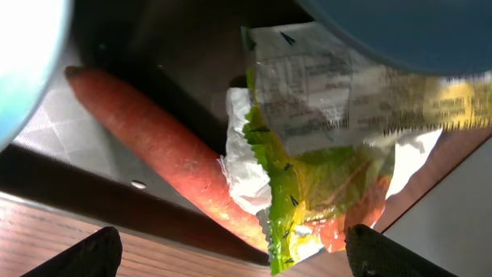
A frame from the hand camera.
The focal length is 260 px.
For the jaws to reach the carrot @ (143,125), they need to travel 31mm left, 38mm up and 15mm forward.
